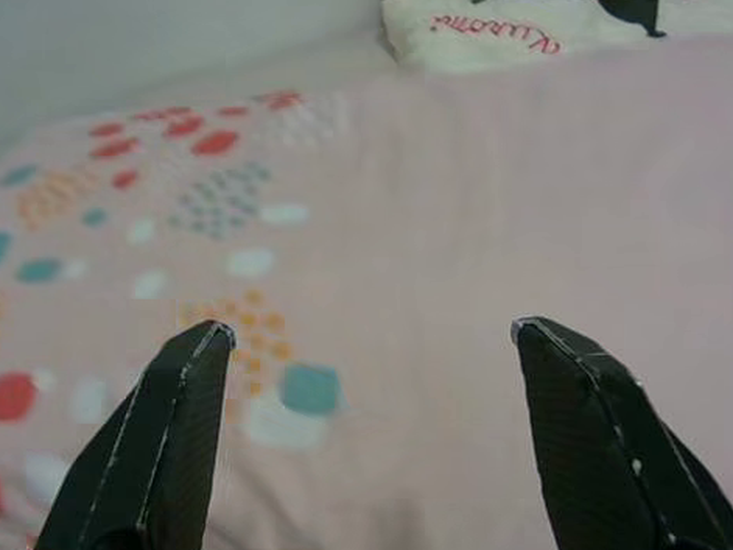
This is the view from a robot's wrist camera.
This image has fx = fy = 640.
Pixel (603, 36) — depth, in centimetres?
67.0
From where the camera stands, is pixel (438, 66) or pixel (0, 366) closer?
pixel (0, 366)
Depth of pixel (262, 352) from the viewer, in centimetres?
27.7
depth of pixel (584, 388)
(Unit: centimetres)
8.9
What's the front-to-back distance from pixel (567, 524) to pixel (245, 47), relative to the camera, in centimetres?
70.3
Pixel (567, 524) is how far from pixel (245, 47), in centimetres?
79.4
Q: distance between pixel (584, 388) and pixel (603, 36), in centimetres?
67.3
Report the point-to-point distance between pixel (262, 352) and pixel (0, 366). (Unit: centimetres)
13.9
